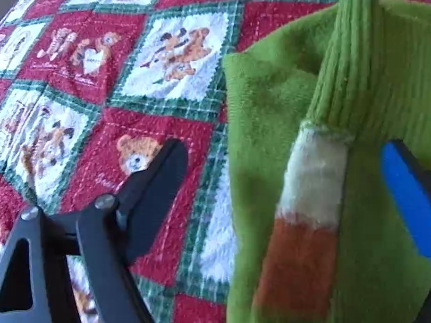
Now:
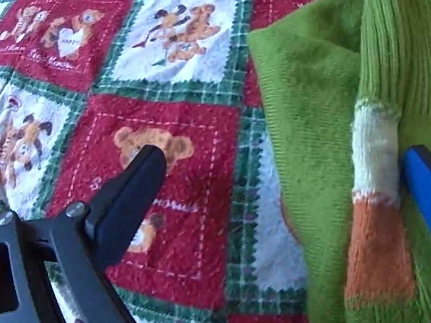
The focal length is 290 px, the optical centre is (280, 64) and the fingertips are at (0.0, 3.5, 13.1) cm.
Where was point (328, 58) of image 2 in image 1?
[286, 83]
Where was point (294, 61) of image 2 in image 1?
[254, 85]
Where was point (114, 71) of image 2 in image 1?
[124, 87]
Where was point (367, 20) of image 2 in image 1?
[332, 44]
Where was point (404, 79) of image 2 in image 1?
[362, 103]
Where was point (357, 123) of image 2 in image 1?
[297, 145]
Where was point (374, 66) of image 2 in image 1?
[326, 91]
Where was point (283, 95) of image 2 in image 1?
[239, 115]
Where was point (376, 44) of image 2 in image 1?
[335, 69]
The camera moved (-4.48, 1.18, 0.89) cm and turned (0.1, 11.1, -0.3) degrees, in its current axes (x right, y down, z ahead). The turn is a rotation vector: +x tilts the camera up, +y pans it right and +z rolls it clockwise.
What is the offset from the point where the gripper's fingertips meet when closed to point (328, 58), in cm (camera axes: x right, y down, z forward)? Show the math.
Match in image 1: (286, 83)
Lens distortion: small
Corrected for the turn = (286, 83) rotated by (-0.1, -11.1, 0.3) degrees = (229, 84)
Disparity in x = 229 - 328 = -99 px
Pixels from centre = 229 - 280 = -51 px
Depth = (focal length * move right - pixels from centre * move ahead) / disparity = (290 * (-4.48) - (-51) * 0.89) / (-99) = (-1299.2 - (-45.39)) / (-99) = -1253.81 / (-99) = 12.7 cm
Right of the camera = (x - centre x) * depth / focal length = (328 - 280) * 12.7 / 290 = 2.1 cm
Down from the camera = (y - centre y) * depth / focal length = (58 - 64) * 12.7 / 290 = -0.3 cm
From the fingertips = (right, down, depth) - fingertips = (2.1, -0.3, 12.7) - (0.0, 3.5, 13.1) = (2.1, -3.8, -0.4) cm
Between the fingers? no
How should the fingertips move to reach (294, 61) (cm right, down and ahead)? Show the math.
Match in image 1: (254, 85)
Lens distortion: small
Corrected for the turn = (254, 85) rotated by (-0.1, -11.1, 0.3) degrees = (195, 86)
Disparity in x = 195 - 294 = -99 px
Pixels from centre = 195 - 280 = -85 px
Depth = (focal length * move right - pixels from centre * move ahead) / disparity = (290 * (-4.48) - (-85) * 0.89) / (-99) = (-1299.2 - (-75.65)) / (-99) = -1223.55 / (-99) = 12.4 cm
Right of the camera = (x - centre x) * depth / focal length = (294 - 280) * 12.4 / 290 = 0.6 cm
Down from the camera = (y - centre y) * depth / focal length = (61 - 64) * 12.4 / 290 = -0.1 cm
From the fingertips = (right, down, depth) - fingertips = (0.6, -0.1, 12.4) - (0.0, 3.5, 13.1) = (0.6, -3.6, -0.7) cm
Between the fingers? no
